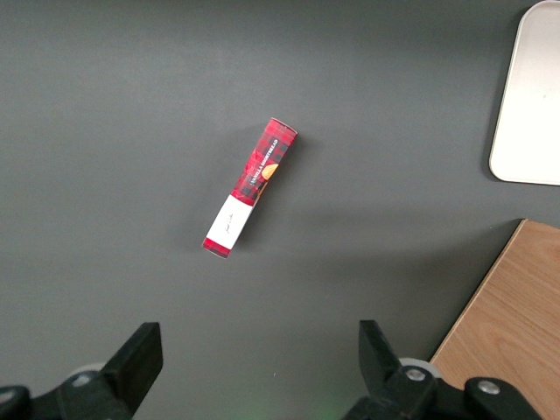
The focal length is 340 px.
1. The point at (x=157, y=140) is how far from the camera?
52.8cm
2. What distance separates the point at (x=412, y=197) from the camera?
55.2cm
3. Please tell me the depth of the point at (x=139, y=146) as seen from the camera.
53.1cm
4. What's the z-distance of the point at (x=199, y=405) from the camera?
66.3cm
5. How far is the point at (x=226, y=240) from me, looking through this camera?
51.1cm
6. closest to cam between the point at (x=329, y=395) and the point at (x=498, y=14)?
the point at (x=498, y=14)
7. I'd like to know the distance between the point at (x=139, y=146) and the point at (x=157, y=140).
3.1cm
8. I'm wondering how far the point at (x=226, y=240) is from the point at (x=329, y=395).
39.1cm
